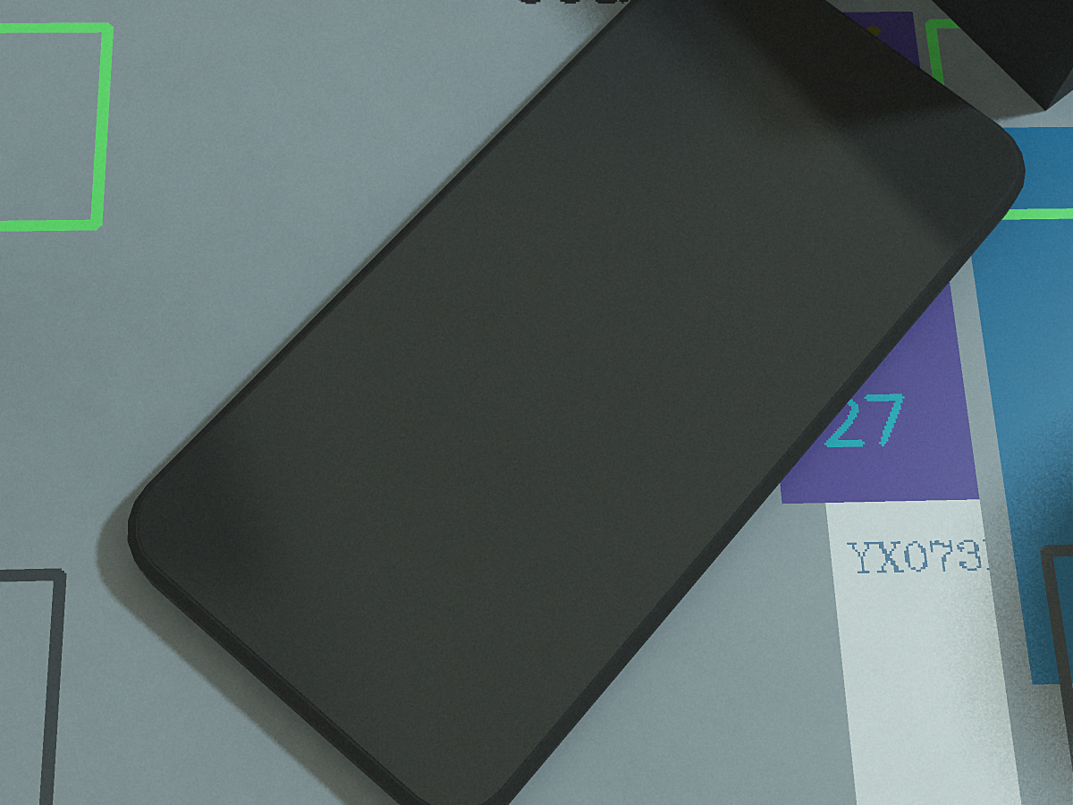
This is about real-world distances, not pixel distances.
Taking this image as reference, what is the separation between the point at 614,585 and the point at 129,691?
0.08 metres

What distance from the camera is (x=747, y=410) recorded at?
274 mm

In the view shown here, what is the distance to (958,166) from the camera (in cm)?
29.2

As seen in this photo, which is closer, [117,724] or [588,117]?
[117,724]

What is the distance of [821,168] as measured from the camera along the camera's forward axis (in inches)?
11.45

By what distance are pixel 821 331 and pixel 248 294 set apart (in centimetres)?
9.5

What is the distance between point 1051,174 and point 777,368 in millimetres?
67

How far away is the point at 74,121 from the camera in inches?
11.66

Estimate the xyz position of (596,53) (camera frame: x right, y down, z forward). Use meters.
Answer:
(0.010, -0.060, 0.297)

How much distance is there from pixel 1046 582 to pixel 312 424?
0.12m

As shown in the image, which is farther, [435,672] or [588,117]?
[588,117]

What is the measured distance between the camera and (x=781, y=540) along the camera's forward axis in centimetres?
27.5

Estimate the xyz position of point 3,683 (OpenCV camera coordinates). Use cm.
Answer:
(-8.1, 4.3, 26.1)

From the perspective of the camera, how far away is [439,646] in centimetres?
25.8

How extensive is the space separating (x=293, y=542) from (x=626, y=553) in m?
0.05

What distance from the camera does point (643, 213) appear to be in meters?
0.29

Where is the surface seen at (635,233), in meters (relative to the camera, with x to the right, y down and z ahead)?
(0.016, -0.028, 0.285)

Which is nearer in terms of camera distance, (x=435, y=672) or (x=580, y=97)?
(x=435, y=672)

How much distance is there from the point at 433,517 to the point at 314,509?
0.02 m

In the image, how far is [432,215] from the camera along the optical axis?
0.932 feet

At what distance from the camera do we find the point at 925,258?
11.25 inches
